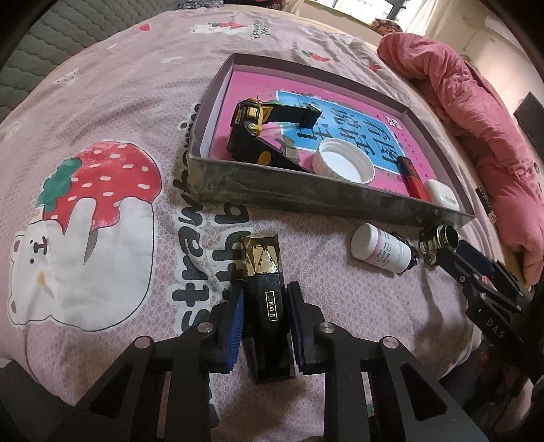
The z-distance from the camera to the surface at 182,97 is 6.8 inches.
The z-distance from the camera to the surface at 101,139 is 5.0 inches.
The z-distance from the camera to the surface at 92,186 is 4.3 inches.
The z-distance from the camera to the surface at 307,339 is 2.9 inches.
The z-distance from the camera to the surface at 219,112 is 6.6 inches.
The z-distance from the camera to the surface at 352,390 is 1.8 inches.
The range from the camera to the surface at 266,390 is 3.7 inches.
The surface at 219,112 and the surface at 92,186 are 5.0 inches apart.
